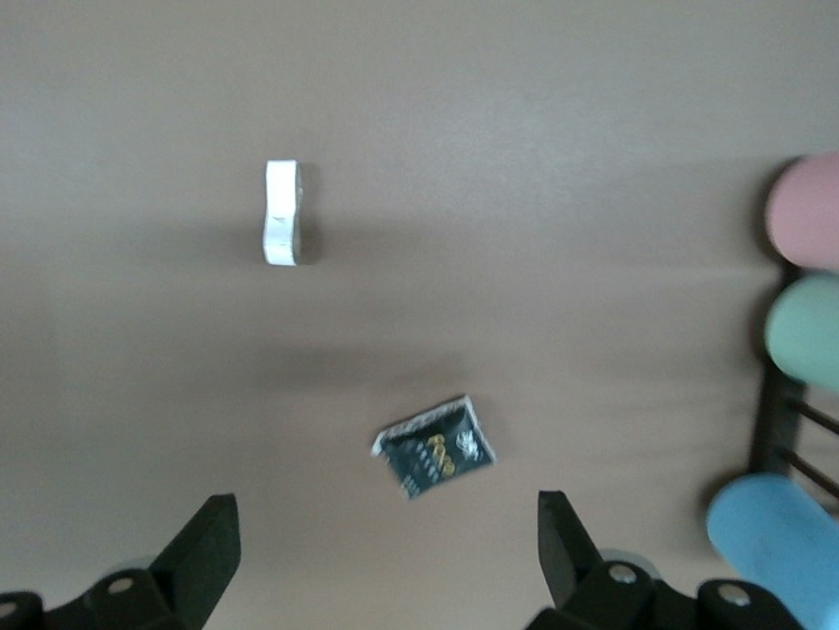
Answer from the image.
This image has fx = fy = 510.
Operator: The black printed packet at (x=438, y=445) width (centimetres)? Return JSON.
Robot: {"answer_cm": 7.1}
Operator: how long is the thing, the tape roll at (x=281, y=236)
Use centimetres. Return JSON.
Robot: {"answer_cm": 7.1}
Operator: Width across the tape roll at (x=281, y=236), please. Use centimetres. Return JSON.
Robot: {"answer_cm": 2.2}
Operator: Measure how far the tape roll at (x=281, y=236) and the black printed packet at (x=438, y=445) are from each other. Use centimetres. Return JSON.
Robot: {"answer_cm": 18.5}
